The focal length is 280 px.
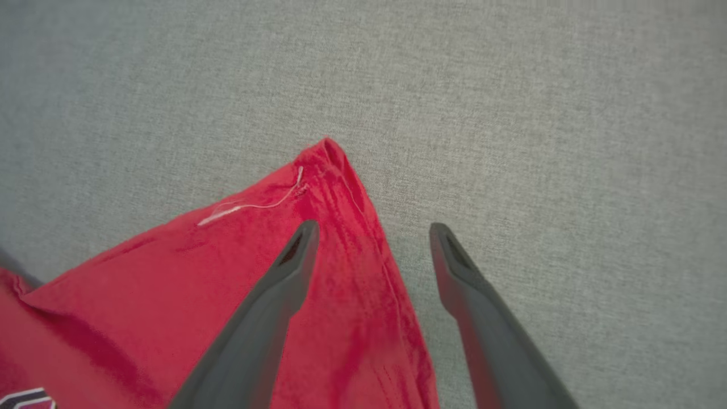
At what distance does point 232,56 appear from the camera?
173 millimetres

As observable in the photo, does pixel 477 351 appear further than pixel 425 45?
No

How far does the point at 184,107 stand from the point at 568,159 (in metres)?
0.223

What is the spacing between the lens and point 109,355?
161mm

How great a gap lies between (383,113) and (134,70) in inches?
6.78

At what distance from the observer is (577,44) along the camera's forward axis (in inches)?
5.88

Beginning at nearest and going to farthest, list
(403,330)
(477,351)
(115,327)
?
(477,351)
(403,330)
(115,327)

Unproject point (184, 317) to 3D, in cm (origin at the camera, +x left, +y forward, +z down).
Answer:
(10.1, 15.4, 6.5)

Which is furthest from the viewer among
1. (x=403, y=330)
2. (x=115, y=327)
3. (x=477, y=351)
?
(x=115, y=327)

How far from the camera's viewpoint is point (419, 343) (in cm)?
13.8

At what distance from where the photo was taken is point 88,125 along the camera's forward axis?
18.1 centimetres

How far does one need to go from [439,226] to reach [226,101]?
14.8 cm

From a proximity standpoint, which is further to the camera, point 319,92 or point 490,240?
point 319,92

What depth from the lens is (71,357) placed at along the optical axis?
6.44 inches

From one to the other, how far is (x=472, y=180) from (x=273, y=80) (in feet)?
0.422

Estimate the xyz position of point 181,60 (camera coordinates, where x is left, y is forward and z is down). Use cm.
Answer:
(11.8, 17.7, -9.3)

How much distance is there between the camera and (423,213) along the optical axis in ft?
0.477

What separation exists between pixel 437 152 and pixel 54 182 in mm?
254

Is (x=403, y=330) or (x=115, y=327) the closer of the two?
(x=403, y=330)

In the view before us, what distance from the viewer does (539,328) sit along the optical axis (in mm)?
134

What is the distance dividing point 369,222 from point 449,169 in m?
0.050

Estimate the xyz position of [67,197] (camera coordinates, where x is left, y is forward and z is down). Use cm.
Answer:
(19.8, 17.8, -0.4)

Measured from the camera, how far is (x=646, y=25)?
14.7 cm
